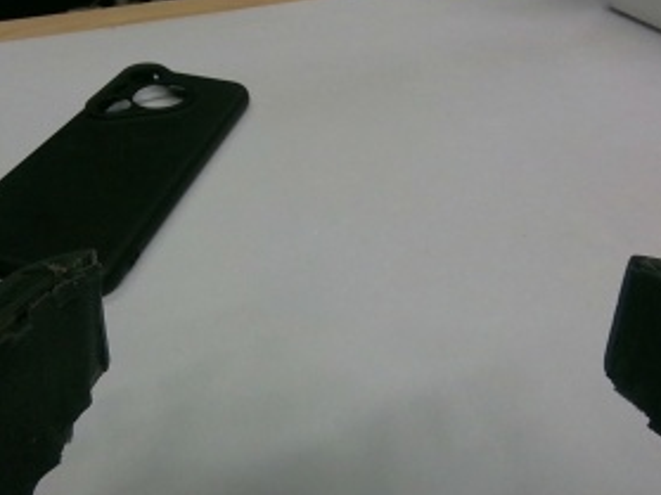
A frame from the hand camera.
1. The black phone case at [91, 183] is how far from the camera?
22.0 cm
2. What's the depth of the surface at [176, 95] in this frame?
28.5 cm
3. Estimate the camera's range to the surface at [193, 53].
33.9 cm
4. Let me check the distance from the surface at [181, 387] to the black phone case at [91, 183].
10.8 cm
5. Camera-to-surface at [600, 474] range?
15.5 cm
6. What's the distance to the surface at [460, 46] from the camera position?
37.2 cm
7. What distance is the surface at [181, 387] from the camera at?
16.5 cm
